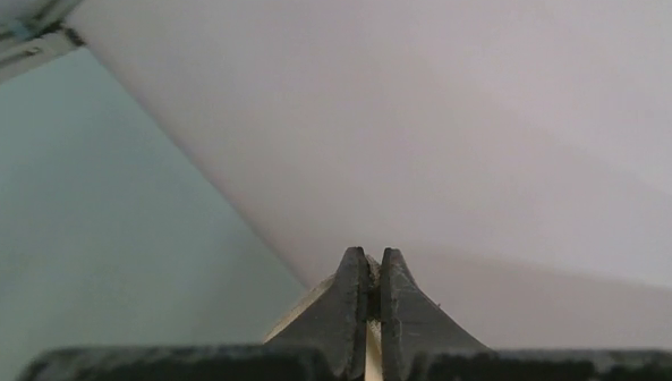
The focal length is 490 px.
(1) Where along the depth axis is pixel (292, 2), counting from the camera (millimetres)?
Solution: Approx. 681 mm.
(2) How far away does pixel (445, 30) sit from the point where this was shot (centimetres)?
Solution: Approx. 65.1 cm.
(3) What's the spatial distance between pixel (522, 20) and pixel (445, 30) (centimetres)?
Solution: Approx. 10.1 cm.
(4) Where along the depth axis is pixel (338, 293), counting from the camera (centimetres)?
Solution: Approx. 10.5 cm.
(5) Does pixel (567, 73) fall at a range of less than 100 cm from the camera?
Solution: Yes.
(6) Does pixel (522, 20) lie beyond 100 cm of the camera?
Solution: No.
